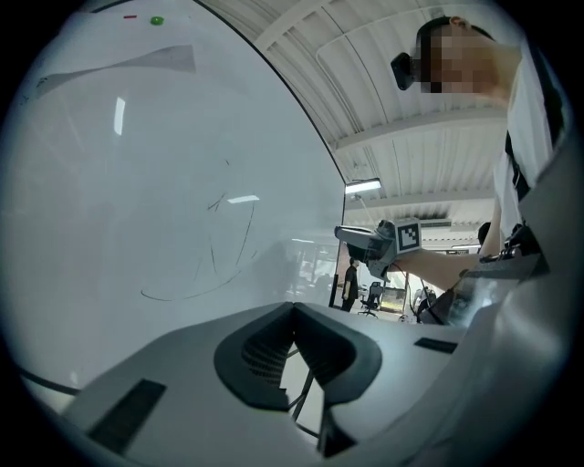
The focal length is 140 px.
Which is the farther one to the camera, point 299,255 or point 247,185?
point 299,255

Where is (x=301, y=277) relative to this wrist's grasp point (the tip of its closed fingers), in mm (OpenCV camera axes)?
(26, 109, 351)

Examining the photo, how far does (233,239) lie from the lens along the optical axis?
10.08 inches

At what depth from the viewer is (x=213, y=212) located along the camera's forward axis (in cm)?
22.2

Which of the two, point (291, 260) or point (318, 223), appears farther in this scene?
point (318, 223)

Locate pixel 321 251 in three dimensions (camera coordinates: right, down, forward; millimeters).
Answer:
(130, 89, 585)

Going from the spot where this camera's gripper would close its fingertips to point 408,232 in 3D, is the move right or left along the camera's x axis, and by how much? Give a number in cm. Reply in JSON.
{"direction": "right", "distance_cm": 23.6}

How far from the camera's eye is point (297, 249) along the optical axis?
0.44 m

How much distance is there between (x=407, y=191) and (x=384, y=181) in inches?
25.66

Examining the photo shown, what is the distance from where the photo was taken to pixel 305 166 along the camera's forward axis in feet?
1.54

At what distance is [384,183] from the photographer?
2415 mm

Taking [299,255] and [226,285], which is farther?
[299,255]

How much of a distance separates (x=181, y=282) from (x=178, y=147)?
0.22 m

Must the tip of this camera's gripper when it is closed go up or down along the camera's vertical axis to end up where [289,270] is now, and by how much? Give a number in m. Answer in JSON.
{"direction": "down", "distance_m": 0.066}

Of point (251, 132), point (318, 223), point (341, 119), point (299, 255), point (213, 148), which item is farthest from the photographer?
point (341, 119)

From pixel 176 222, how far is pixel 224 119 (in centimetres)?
22.2

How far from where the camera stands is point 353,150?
172.2 centimetres

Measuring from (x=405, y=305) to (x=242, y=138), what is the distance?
6.95 meters

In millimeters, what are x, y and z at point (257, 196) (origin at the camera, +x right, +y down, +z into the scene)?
(-78, -79, 303)

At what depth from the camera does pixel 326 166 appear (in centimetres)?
62.6

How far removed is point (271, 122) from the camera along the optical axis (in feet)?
1.07

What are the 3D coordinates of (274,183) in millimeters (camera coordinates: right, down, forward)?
(-46, -123, 345)

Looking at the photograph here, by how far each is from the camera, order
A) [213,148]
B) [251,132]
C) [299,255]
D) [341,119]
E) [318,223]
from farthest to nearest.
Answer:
1. [341,119]
2. [318,223]
3. [299,255]
4. [251,132]
5. [213,148]

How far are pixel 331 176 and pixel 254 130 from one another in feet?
1.64

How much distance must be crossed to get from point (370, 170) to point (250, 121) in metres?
2.62

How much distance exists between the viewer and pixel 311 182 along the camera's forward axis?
507 millimetres

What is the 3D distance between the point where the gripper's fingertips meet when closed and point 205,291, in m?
0.20
